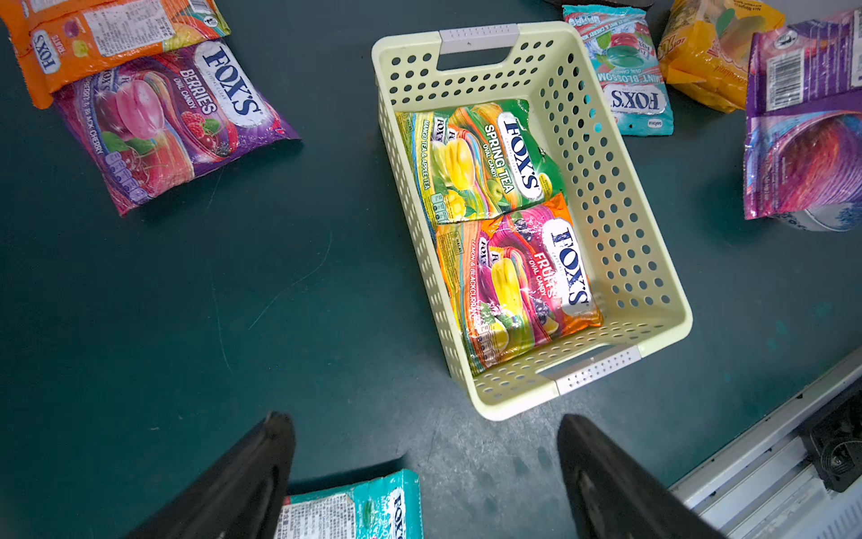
**Tell me the gap between the fingertips and the pale yellow-green basket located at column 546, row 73. [meters]**
It measures 0.366m.

**Horizontal and vertical move so the jaws point at the teal packet located at column 375, row 510, in meters?**
0.040m left and 0.182m down.

**What forward distance along the approach axis separates the fingertips from the teal packet located at column 375, row 510, in meters?**
It's 0.067m.

**Looking through the wrist camera, do I go up or down to face the orange packet located at column 73, row 38 head-on?**
Up in the wrist-cam view.

**What's the lateral misalignment of the orange packet located at column 73, row 38 relative to the jaws, in meters?**
My estimate is 0.295m left.

**How far must the end effector move forward until its tips are level with the orange packet located at column 73, row 38, in meters?**
Looks like 0.241m.

